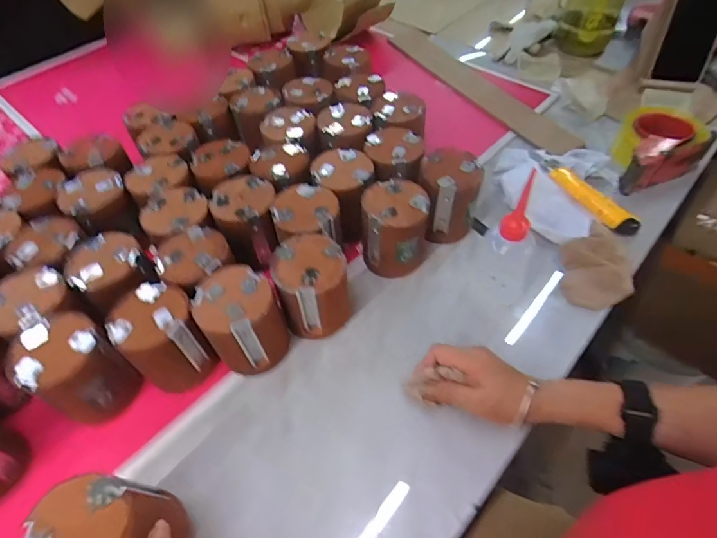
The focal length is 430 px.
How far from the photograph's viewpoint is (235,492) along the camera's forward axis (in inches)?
16.58

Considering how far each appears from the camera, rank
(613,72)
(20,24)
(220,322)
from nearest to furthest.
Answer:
(220,322) < (613,72) < (20,24)

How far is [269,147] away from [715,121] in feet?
2.586

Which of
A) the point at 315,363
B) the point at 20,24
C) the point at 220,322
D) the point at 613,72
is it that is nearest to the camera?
the point at 220,322

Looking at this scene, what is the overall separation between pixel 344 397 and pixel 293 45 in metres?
0.637

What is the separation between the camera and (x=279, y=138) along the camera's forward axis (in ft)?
1.965

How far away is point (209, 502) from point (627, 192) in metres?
0.679

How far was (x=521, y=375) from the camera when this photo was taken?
1.379 ft

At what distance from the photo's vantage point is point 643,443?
381 mm

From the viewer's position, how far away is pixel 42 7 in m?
0.970

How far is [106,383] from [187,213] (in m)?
0.204

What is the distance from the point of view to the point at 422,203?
19.84 inches

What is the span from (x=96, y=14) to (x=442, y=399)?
1.080 meters

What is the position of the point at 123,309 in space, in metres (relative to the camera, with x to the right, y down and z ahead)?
(-0.232, 0.040, 0.428)

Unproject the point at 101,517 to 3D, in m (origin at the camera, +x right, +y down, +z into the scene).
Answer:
(-0.179, 0.173, 0.302)

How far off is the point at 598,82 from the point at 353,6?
0.510m

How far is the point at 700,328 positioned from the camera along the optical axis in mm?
799

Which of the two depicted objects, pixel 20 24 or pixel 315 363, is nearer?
pixel 315 363

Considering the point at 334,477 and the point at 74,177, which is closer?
the point at 334,477

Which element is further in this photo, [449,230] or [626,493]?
[449,230]

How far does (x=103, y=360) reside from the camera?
42.3 centimetres

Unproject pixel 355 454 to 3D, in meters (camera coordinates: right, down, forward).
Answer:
(-0.003, 0.195, 0.457)

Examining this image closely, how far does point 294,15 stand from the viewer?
1.033 m
